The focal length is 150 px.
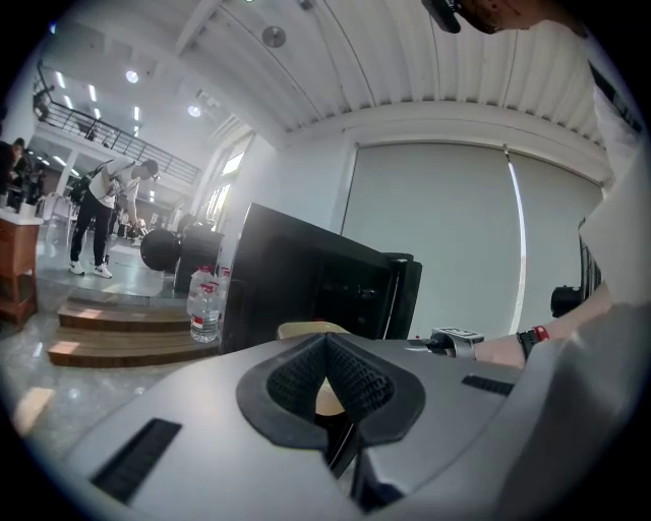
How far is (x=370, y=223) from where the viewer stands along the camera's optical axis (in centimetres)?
181.0

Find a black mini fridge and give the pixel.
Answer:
[306, 280]

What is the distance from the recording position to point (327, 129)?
2.04 meters

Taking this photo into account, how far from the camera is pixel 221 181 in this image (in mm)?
3596

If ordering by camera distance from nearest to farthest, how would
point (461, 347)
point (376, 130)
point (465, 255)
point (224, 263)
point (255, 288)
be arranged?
point (461, 347)
point (255, 288)
point (465, 255)
point (376, 130)
point (224, 263)

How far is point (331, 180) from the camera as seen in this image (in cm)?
188.2

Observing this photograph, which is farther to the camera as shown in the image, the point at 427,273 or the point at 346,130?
the point at 346,130

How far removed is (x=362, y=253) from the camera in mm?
389

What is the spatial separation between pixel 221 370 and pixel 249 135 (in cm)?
502.2

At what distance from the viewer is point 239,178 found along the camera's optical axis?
3.10 meters

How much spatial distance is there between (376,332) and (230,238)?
3.18 meters

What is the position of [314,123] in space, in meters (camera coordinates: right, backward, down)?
(-0.212, -2.122, -2.333)

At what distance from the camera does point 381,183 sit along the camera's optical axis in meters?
1.82

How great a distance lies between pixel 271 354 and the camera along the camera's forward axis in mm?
77

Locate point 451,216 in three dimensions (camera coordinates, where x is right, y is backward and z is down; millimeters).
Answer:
(1358, -1392, -480)

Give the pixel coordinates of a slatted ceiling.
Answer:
(427, 61)

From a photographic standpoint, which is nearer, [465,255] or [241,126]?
[465,255]

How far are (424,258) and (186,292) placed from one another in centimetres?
313.8

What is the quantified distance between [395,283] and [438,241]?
1383 mm
